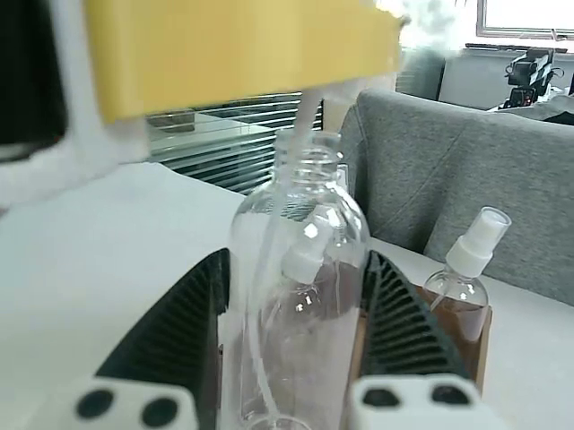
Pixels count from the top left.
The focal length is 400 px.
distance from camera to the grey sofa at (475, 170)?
Roughly 426 millimeters from the viewpoint.

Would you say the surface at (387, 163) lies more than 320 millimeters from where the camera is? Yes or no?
yes

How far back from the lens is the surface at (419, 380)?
Close to 80 millimeters.

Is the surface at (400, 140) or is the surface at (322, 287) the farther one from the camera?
The surface at (400, 140) is further away.

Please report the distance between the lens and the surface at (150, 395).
The surface at (150, 395) sits about 74 millimeters away.

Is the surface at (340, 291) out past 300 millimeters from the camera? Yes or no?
no

